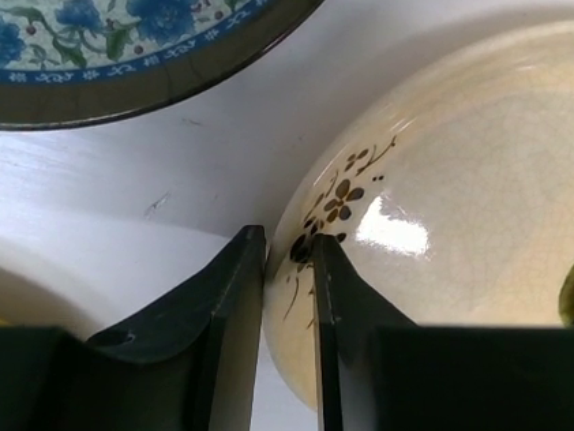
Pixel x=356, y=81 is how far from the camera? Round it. 13 centimetres
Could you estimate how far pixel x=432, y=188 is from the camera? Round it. 15 centimetres
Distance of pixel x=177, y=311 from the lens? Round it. 9 centimetres
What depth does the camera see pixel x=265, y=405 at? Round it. 20 centimetres
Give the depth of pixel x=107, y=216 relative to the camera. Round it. 14 centimetres
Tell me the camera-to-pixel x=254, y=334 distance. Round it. 12 centimetres
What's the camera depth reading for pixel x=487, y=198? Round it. 16 centimetres
